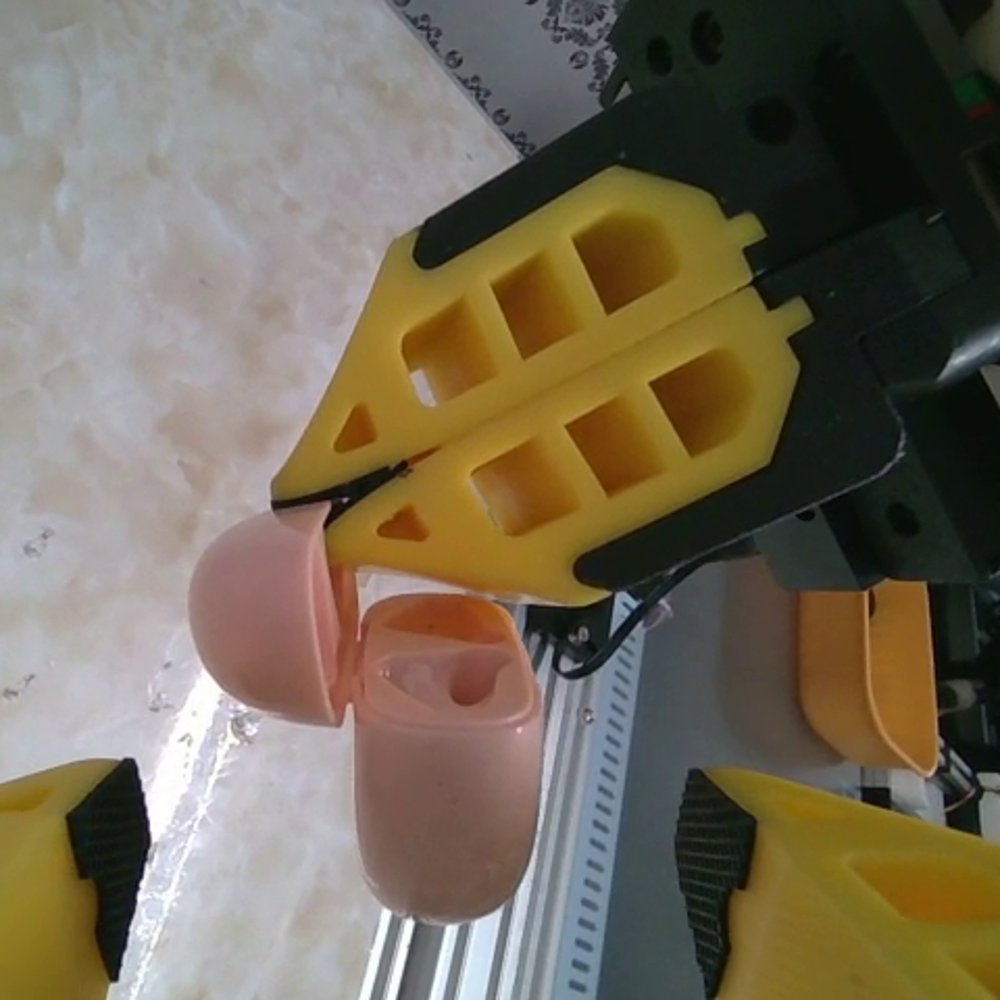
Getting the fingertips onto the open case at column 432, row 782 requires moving 2 millimetres to the right, 10 millimetres up and 6 millimetres back.
